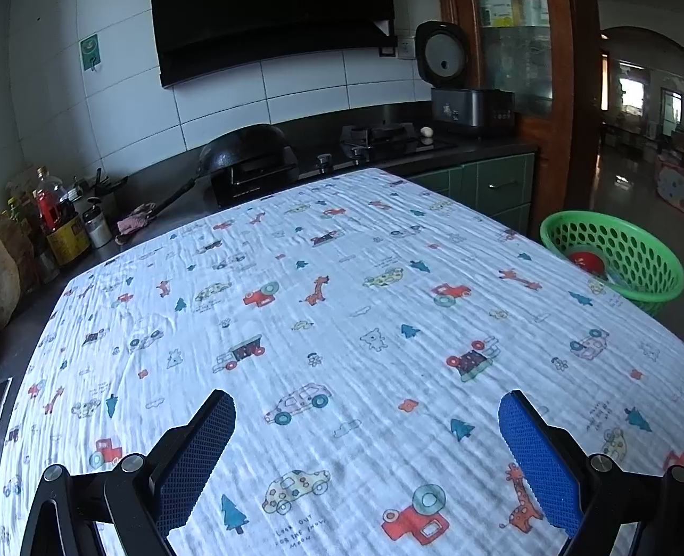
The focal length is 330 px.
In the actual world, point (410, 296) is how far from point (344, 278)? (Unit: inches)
3.3
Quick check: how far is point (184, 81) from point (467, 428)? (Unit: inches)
49.7
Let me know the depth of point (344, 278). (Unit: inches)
15.0
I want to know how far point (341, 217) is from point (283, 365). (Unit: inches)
12.4
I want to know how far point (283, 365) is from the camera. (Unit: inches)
11.1
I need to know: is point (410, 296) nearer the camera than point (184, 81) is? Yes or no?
yes
